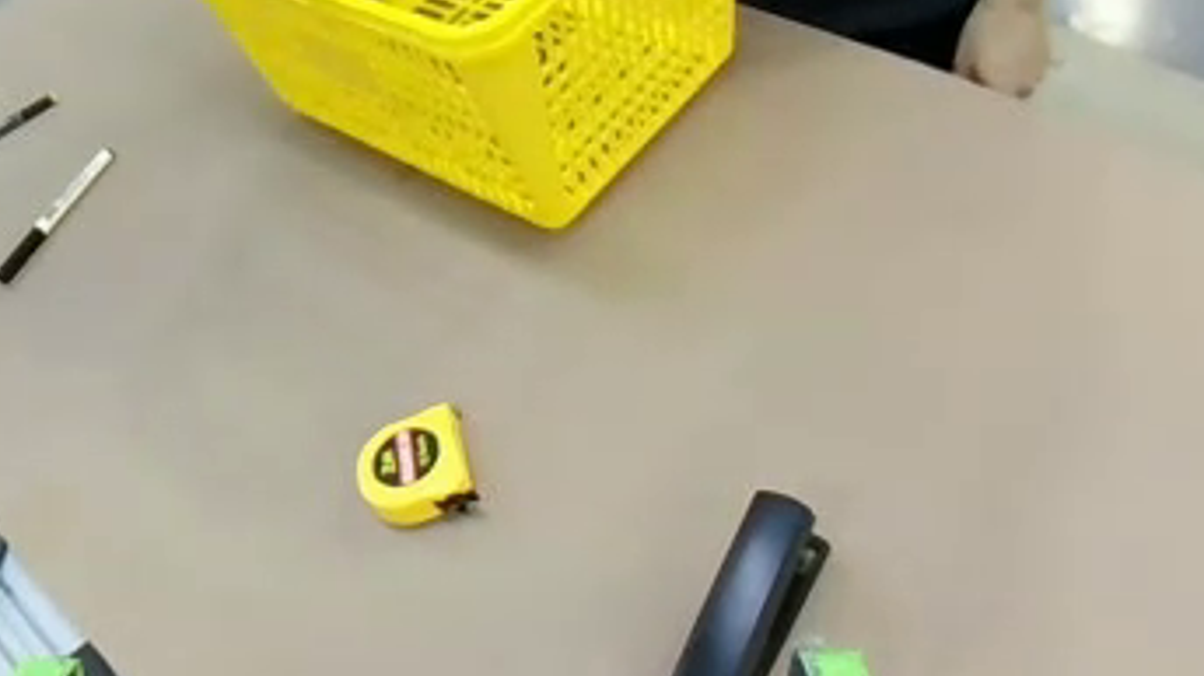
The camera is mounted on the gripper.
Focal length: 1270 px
The estimated width of the tape measure located at (421, 467) is 6 centimetres.
Relative to the camera, the tape measure located at (421, 467) sits at a depth of 66 centimetres.
